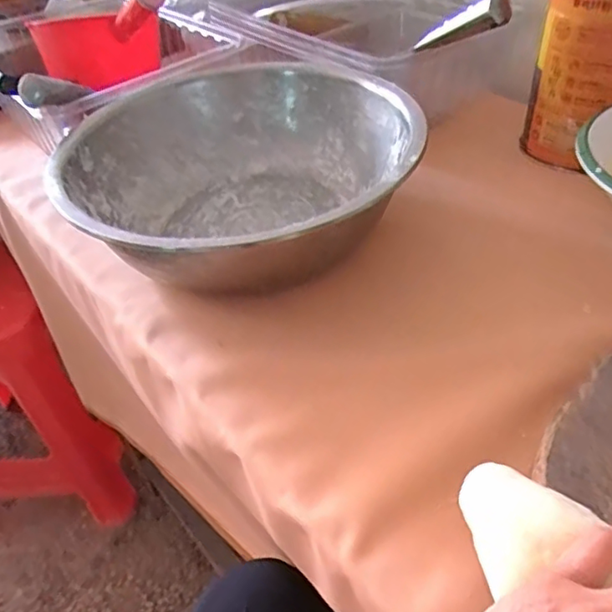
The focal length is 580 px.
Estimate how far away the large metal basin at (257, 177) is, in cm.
58.0
